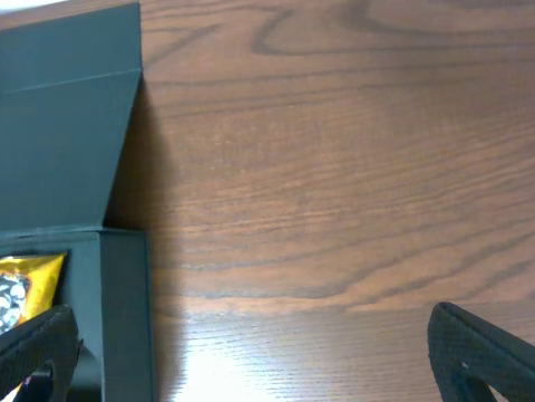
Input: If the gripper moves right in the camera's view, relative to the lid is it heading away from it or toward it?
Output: away from it
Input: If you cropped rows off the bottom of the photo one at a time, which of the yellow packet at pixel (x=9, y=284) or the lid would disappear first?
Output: the yellow packet
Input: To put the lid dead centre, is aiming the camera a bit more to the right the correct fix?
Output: no
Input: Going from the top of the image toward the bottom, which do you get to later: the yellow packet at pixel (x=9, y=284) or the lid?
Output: the yellow packet
